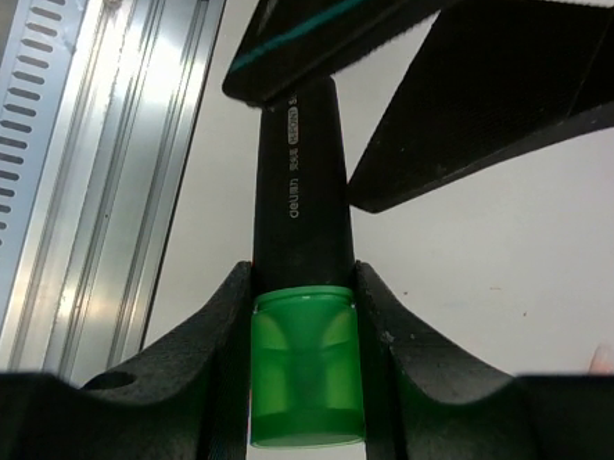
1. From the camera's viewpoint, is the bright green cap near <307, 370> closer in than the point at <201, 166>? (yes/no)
Yes
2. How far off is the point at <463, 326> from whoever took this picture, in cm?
49.7
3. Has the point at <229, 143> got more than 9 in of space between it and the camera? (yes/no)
Yes
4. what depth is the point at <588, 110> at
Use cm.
12.7
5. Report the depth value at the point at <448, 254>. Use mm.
486
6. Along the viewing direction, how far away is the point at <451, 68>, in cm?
14.9
